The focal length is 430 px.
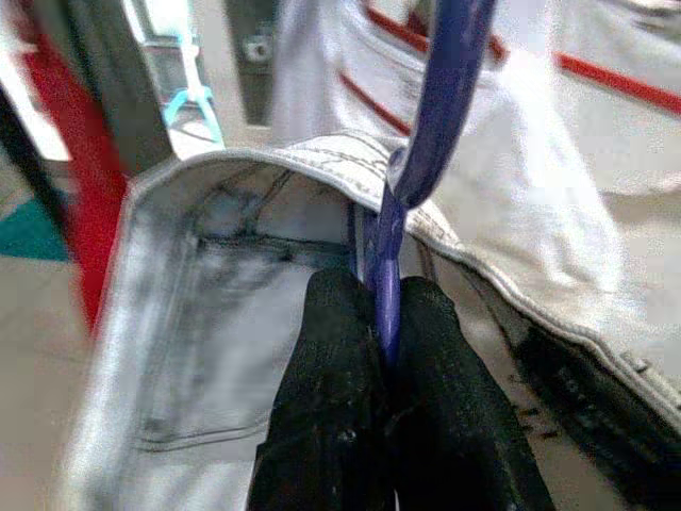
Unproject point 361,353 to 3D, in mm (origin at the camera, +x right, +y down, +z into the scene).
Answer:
(3, 16, 66)

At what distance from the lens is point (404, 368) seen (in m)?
0.069

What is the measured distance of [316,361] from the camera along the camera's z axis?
65 mm

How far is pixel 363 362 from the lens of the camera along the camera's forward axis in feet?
0.213

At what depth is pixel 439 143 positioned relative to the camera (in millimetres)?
59

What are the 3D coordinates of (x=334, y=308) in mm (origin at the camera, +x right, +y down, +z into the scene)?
(-1, 10, 75)

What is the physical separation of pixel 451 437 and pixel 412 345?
0.65 inches

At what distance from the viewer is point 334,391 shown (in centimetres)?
6.0

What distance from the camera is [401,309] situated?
78 mm

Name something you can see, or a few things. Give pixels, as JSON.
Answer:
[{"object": "blue hanger", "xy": [420, 160]}]

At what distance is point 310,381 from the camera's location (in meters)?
0.062

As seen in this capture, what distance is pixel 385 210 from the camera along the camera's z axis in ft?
0.251
